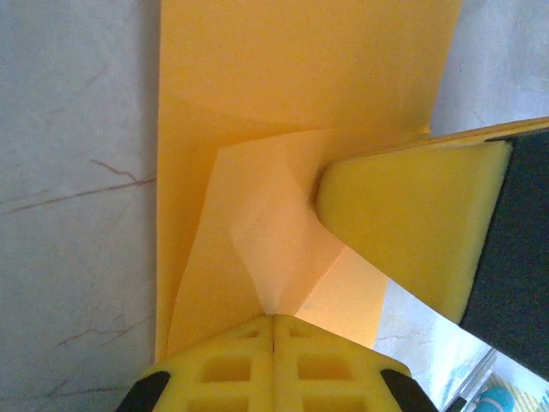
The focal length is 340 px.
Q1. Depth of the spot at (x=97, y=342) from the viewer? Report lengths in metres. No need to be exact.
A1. About 0.06 metres.

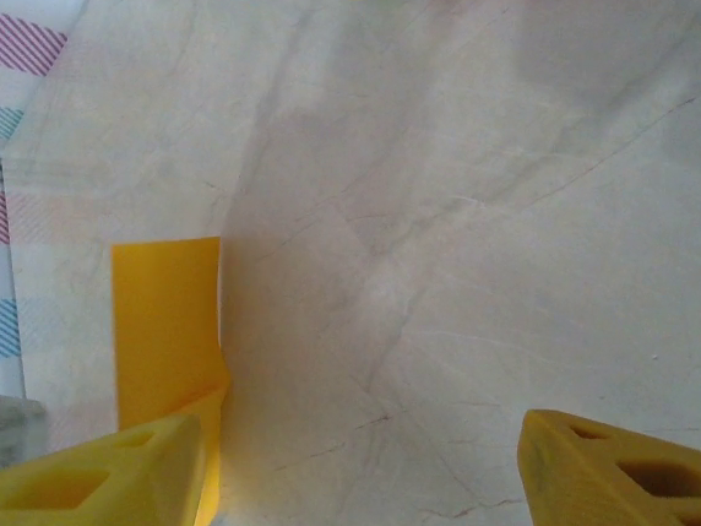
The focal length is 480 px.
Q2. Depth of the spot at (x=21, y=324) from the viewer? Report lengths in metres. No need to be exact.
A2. About 0.65 metres.

